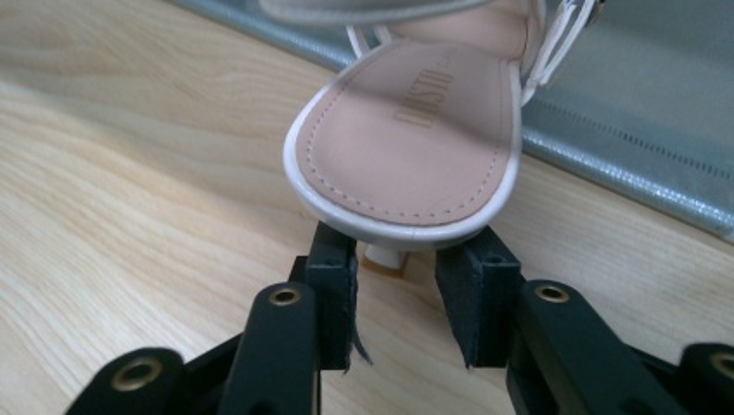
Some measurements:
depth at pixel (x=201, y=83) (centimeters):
19.5
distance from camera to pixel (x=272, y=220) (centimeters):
16.1
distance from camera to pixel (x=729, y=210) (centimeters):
14.1
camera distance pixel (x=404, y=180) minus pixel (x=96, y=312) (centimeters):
-6.3
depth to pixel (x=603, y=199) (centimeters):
15.4
